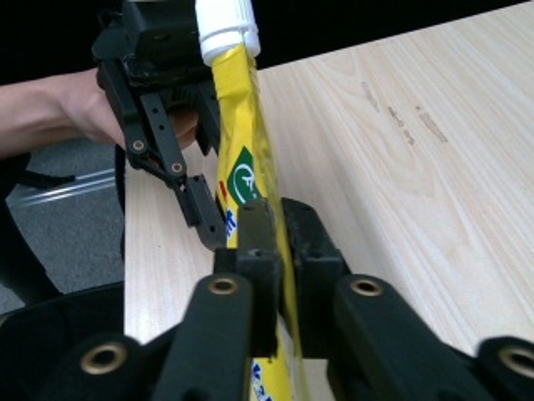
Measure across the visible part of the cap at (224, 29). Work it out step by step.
Physical size ≈ 1.9 cm
Opposite edges: (200, 33), (256, 26)
Size in the image = √((256 - 200)² + (33 - 26)²) = 56 px
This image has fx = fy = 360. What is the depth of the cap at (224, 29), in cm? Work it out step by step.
Distance from the camera = focal length · physical size / size in the image = 360 · 1.9 / 56 = 12.2 cm
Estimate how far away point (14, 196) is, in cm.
127.8
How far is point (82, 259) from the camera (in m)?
1.08
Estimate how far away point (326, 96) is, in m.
0.37
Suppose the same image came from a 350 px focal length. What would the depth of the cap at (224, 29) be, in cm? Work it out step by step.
Distance from the camera = focal length · physical size / size in the image = 350 · 1.9 / 56 = 11.9 cm
